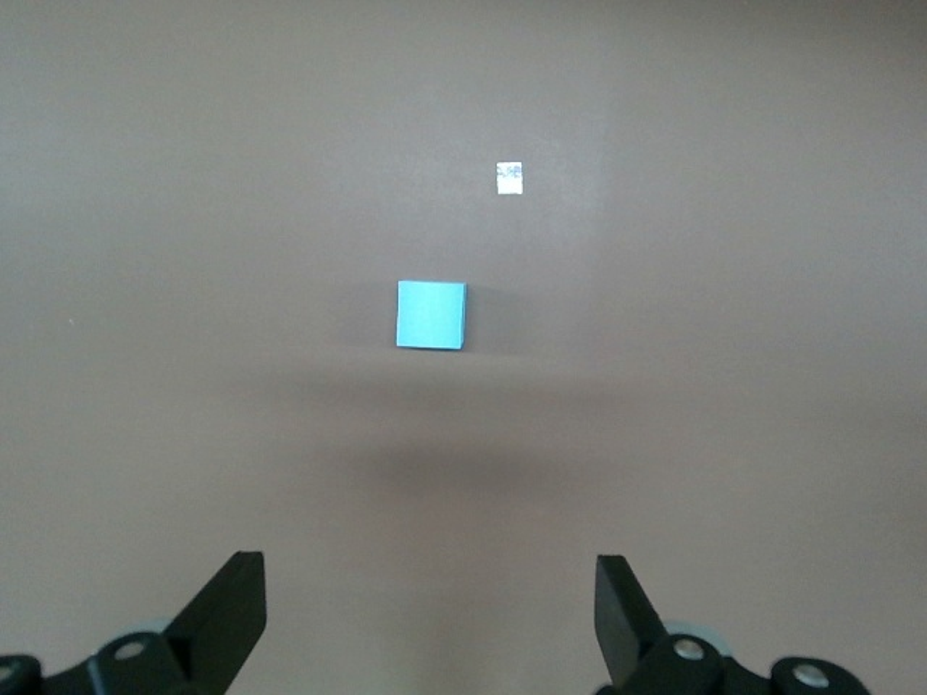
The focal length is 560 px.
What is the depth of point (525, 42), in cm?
52.8
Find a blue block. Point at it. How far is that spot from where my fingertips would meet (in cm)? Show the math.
Where the fingertips would meet: at (432, 565), depth ≈ 16.4 cm
Blue block: at (432, 307), depth ≈ 52.5 cm
Ahead = object depth - fingertip depth = 52.5 - 16.4 = 36.1 cm
Right of the fingertips ≈ -2.3 cm
Down from the fingertips ≈ -10.5 cm
Total distance = √(ahead² + right² + down²) = √(36.1² + (-2.3)² + (-10.5)²) = 37.7 cm
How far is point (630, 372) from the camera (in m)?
0.582
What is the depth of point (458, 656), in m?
0.641
